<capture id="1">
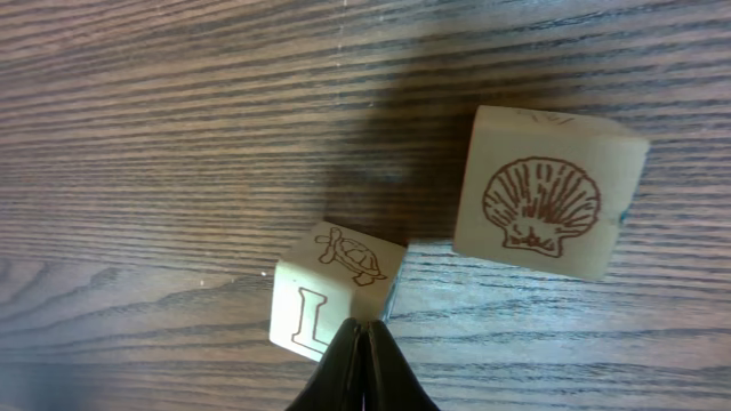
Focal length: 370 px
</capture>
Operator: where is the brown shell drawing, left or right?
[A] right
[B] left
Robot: A
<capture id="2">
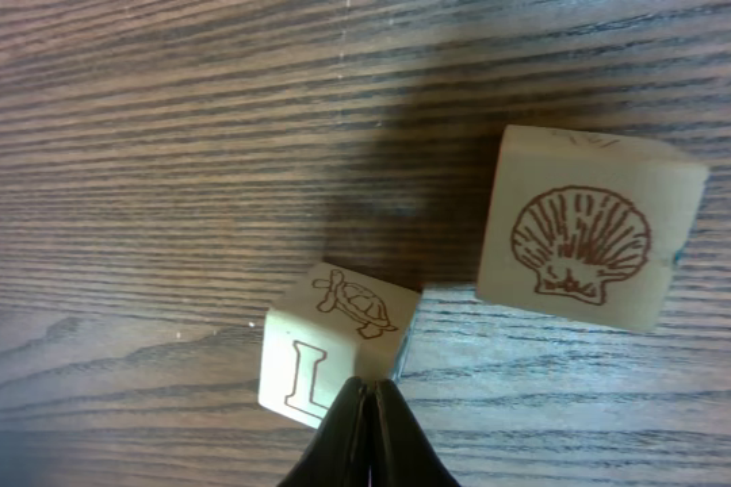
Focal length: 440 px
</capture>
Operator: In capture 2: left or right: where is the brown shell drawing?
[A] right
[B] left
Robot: A
